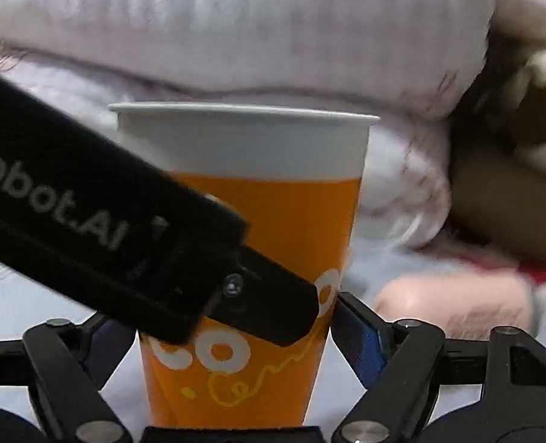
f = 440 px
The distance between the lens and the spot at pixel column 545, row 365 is 3.0 in.
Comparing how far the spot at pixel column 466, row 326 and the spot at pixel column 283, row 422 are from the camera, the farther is the spot at pixel column 466, row 326.
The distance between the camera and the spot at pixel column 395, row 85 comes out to 15.2 in.
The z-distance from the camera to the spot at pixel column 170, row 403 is 4.6 in.
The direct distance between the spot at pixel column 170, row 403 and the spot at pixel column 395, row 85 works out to 13.8 in.
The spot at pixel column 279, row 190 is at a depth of 3.8 in.
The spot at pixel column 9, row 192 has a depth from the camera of 2.1 in.
